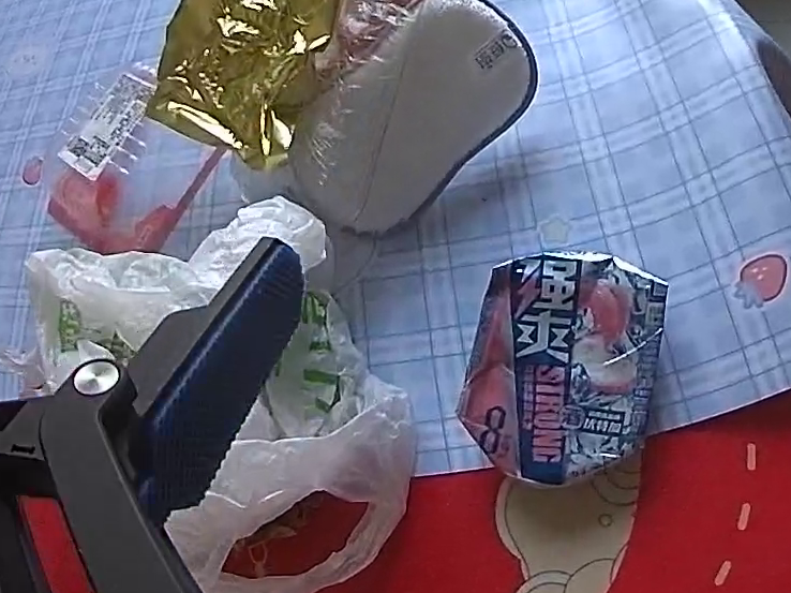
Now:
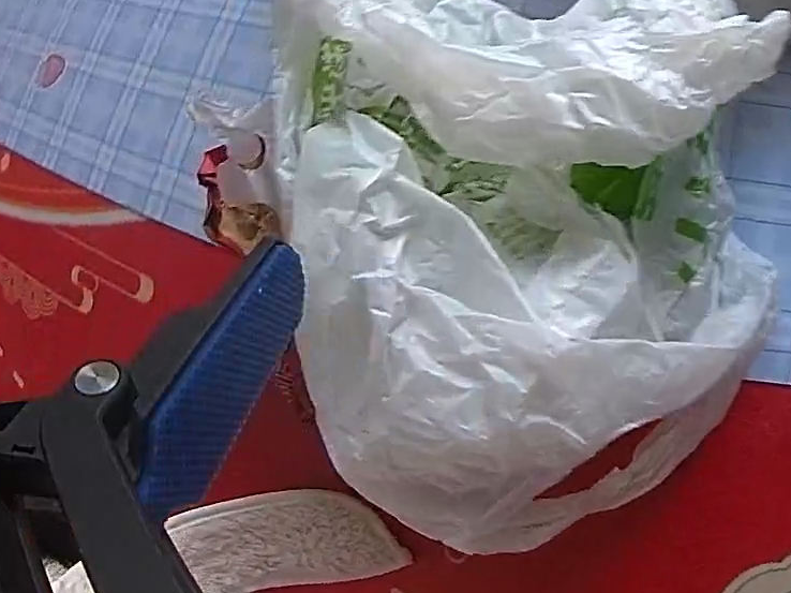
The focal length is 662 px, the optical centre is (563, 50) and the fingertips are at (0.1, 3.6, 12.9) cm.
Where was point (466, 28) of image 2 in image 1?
[149, 277]
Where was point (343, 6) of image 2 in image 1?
[62, 278]
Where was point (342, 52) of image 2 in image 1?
[72, 307]
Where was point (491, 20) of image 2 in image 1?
[167, 269]
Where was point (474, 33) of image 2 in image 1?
[154, 280]
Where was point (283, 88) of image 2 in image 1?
[42, 335]
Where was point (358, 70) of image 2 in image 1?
[83, 317]
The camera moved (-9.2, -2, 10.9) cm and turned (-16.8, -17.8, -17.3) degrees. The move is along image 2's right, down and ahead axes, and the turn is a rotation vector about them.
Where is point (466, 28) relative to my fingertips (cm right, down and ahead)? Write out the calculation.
In image 1: (149, 277)
Lens distortion: too large to triangulate
Depth by eye ~ 19.3 cm
Right of the camera = (x - centre x) * depth / focal length = (466 - 563) * 19.3 / 662 = -2.8 cm
Down from the camera = (y - centre y) * depth / focal length = (28 - 50) * 19.3 / 662 = -0.6 cm
From the fingertips = (right, down, depth) - fingertips = (-2.8, -0.6, 19.3) - (0.1, 3.6, 12.9) = (-2.9, -4.2, 6.4) cm
Between the fingers? no
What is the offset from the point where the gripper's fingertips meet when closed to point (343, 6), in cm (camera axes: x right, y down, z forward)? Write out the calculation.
In image 1: (62, 278)
Lens distortion: too large to triangulate
Depth by eye ~ 18.5 cm
Right of the camera ~ -6.4 cm
Down from the camera ~ -1.3 cm
From the fingertips = (right, down, depth) - fingertips = (-6.4, -1.3, 18.5) - (0.1, 3.6, 12.9) = (-6.5, -4.9, 5.6) cm
Between the fingers? no
